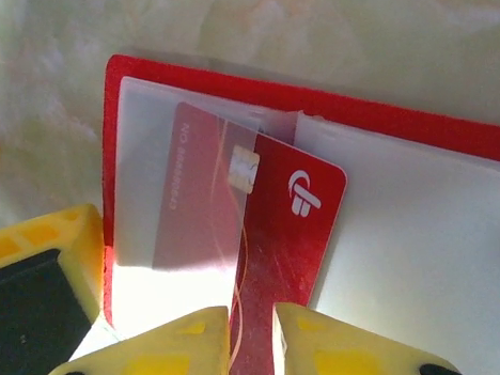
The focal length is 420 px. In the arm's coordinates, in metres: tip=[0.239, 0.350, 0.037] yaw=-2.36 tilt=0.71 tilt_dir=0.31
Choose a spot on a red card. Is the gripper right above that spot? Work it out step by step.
Red card: pixel (267, 215)
Where the gripper would land: (292, 296)
Gap right in the image ~ -0.007 m
Gap up in the image ~ 0.021 m
Image right, in the arm's axes = (cos(yaw), sin(yaw)) = (cos(-2.36), sin(-2.36)) = (-0.710, -0.704)
Image up, in the arm's axes = (-sin(yaw), cos(yaw)) = (0.704, -0.710)
Move = gap right * image right + gap up * image up = -0.007 * (-0.710, -0.704) + 0.021 * (0.704, -0.710) = (0.020, -0.010) m
Goal = tip + move = (0.239, 0.350) + (0.020, -0.010) = (0.259, 0.340) m
Length of the move = sqrt(0.020**2 + (-0.010)**2) = 0.022 m
Lined up (within 0.02 m)? 0.022 >= 0.02, so no
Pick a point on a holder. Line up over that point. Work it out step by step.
Holder: pixel (433, 134)
Where the gripper would land: (292, 296)
Gap right in the image ~ 0.032 m
Gap up in the image ~ 0.042 m
Image right, in the arm's axes = (cos(yaw), sin(yaw)) = (cos(-2.36), sin(-2.36)) = (-0.710, -0.704)
Image up, in the arm's axes = (-sin(yaw), cos(yaw)) = (0.704, -0.710)
Move = gap right * image right + gap up * image up = 0.032 * (-0.710, -0.704) + 0.042 * (0.704, -0.710) = (0.007, -0.052) m
Goal = tip + move = (0.239, 0.350) + (0.007, -0.052) = (0.246, 0.298) m
Length of the move = sqrt(0.007**2 + (-0.052)**2) = 0.052 m
Already lined up (within 0.02 m)? 0.052 >= 0.02, so no
